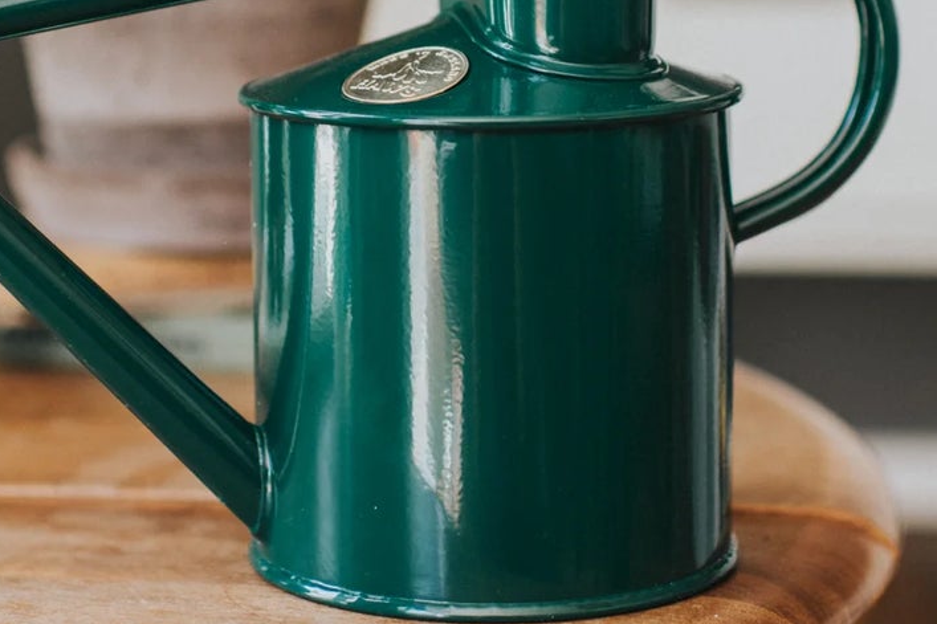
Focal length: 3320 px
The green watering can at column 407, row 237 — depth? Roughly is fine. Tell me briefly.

Approximately 803 mm.

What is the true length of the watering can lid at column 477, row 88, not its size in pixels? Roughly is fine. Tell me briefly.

Maybe 118 mm.

